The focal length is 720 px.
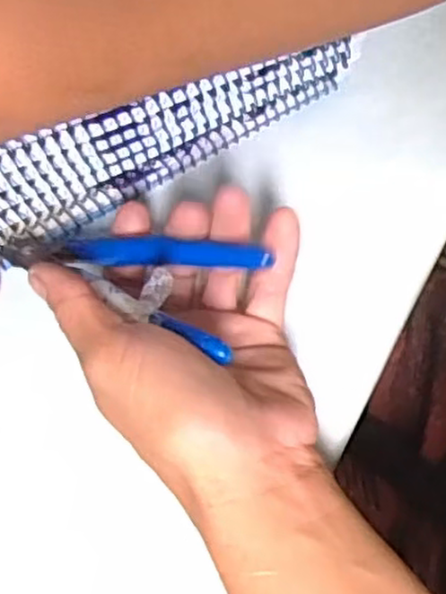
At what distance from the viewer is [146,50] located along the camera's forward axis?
180 mm

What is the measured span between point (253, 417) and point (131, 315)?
2.37 inches

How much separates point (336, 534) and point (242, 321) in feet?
0.297

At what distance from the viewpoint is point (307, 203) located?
1.160 ft

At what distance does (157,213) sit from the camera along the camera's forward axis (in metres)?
0.338

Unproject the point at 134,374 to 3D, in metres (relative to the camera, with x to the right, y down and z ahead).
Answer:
(-0.028, 0.025, 0.229)

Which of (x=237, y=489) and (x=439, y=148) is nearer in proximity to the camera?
(x=237, y=489)

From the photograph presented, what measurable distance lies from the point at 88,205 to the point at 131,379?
4.93 inches

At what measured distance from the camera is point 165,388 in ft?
0.738

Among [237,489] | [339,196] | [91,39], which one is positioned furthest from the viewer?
[339,196]

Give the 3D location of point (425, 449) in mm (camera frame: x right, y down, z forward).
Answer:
(116, 87, 413)

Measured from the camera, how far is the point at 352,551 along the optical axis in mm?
230

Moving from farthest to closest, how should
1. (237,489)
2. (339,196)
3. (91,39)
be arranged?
1. (339,196)
2. (237,489)
3. (91,39)

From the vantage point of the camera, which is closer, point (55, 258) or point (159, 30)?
point (159, 30)

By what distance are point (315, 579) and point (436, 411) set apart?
0.228 meters

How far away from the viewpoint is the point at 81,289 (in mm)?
256

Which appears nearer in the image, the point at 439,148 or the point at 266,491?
the point at 266,491

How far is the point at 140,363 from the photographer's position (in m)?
0.230

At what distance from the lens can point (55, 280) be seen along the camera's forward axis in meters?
0.261

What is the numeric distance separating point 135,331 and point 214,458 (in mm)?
50

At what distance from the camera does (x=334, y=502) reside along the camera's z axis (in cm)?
23.8

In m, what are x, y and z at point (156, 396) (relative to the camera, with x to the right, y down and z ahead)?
(-0.021, 0.031, 0.224)
